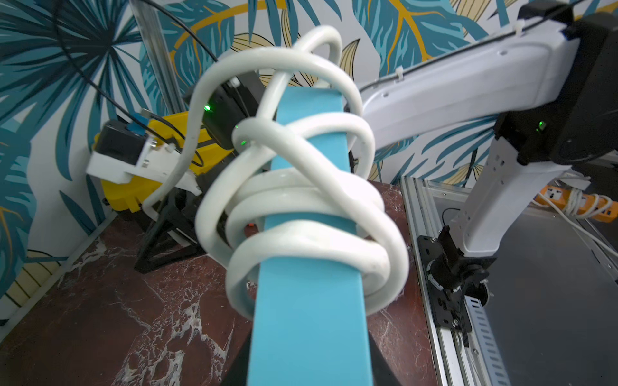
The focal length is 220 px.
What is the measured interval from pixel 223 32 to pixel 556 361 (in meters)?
0.954

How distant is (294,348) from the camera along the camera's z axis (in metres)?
0.056

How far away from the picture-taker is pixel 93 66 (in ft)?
1.433

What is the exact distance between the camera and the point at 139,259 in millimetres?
233

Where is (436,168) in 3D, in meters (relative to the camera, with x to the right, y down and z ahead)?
(0.404, -0.071, 0.682)

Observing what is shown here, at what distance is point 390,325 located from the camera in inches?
16.58

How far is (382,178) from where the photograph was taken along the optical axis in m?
0.733

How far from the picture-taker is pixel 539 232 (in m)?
0.625

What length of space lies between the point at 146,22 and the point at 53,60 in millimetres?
216

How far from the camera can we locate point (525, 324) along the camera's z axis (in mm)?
452

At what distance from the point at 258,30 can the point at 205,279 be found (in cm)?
52.7

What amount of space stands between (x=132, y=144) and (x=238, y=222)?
18.4 cm

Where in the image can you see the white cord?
(301, 187)

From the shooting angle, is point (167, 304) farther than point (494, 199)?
Yes

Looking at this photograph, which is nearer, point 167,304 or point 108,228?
point 167,304

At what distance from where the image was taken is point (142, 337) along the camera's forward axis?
0.360m

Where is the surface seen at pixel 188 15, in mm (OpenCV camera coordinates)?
(-282, -387, 506)

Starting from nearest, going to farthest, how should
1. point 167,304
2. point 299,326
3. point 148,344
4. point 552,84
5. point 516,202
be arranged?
point 299,326
point 552,84
point 516,202
point 148,344
point 167,304
